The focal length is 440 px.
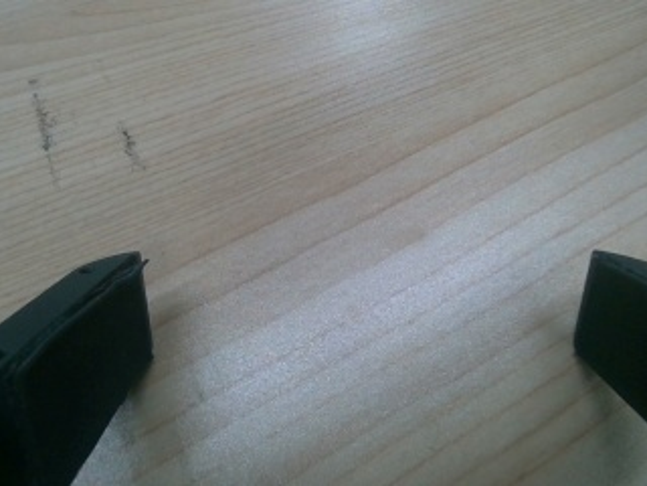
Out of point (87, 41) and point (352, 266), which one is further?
point (87, 41)

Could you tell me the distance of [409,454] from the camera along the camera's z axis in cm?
8.7

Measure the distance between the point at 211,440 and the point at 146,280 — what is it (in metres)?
0.04

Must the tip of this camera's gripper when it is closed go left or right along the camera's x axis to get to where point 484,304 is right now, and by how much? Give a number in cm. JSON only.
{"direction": "right", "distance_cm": 2.8}

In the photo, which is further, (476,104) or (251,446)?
(476,104)

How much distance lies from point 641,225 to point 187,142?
0.393 feet

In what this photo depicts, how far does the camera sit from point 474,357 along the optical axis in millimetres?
95

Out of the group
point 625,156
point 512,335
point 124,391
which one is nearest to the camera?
point 124,391

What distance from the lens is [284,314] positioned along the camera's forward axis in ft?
0.33

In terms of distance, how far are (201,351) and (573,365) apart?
0.264ft

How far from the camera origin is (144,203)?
111 mm

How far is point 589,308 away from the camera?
0.271 ft

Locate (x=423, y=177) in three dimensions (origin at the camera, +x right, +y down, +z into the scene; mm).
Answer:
(26, -17, 116)

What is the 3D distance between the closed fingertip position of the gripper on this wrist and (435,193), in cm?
2.8

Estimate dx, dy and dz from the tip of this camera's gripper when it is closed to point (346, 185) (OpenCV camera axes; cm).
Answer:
(-0.2, -2.1, 0.2)

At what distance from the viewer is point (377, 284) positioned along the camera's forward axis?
0.336ft

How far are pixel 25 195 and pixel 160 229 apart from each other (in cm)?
3.9

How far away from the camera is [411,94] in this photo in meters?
0.13

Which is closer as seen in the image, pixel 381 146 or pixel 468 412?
pixel 468 412

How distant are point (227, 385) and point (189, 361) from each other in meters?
0.01

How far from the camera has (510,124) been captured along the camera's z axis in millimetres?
124

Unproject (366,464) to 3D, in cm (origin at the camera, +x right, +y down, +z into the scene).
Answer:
(0.9, 4.4, 8.6)

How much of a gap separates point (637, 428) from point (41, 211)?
0.14 m

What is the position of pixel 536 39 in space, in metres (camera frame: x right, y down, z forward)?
(0.068, -0.065, 0.139)

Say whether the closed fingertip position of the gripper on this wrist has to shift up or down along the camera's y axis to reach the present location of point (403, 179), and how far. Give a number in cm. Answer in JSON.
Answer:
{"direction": "up", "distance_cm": 2.3}

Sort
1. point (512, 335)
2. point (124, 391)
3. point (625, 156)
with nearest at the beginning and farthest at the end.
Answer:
point (124, 391) < point (512, 335) < point (625, 156)

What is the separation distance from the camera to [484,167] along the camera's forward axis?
11.7 cm
